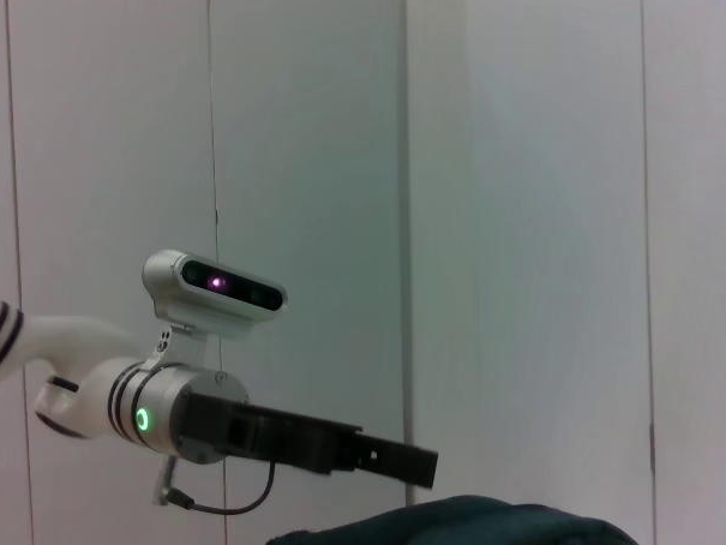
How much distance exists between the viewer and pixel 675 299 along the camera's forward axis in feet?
1.991

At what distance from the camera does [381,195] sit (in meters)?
1.373

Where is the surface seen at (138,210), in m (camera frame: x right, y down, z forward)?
(-0.413, -0.114, 1.355)

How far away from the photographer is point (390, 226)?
1380 mm

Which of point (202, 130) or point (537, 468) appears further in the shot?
point (202, 130)

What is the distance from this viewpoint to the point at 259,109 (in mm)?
1348

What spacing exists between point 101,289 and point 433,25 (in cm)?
76.0

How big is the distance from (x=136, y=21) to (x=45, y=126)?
251mm

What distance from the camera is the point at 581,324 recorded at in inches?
29.37

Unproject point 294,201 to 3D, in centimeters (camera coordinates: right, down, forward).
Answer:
(-12.8, -13.4, 136.7)

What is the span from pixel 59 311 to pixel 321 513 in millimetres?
625

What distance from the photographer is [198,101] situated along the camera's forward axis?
1.342m

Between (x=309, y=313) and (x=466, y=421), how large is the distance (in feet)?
1.325

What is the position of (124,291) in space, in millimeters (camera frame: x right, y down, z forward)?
(-443, 35, 1366)

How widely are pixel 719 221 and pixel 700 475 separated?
208 mm

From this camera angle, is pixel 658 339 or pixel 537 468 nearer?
pixel 658 339

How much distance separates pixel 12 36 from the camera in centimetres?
131.9

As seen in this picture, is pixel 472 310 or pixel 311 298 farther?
pixel 311 298

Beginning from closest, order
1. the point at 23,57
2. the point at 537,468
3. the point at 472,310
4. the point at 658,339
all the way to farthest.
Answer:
the point at 658,339
the point at 537,468
the point at 472,310
the point at 23,57

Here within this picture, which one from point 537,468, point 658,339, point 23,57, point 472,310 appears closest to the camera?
point 658,339

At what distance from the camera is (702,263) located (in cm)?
57.4

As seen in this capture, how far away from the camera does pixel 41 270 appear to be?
135.6 centimetres

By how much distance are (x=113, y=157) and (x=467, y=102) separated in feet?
2.313
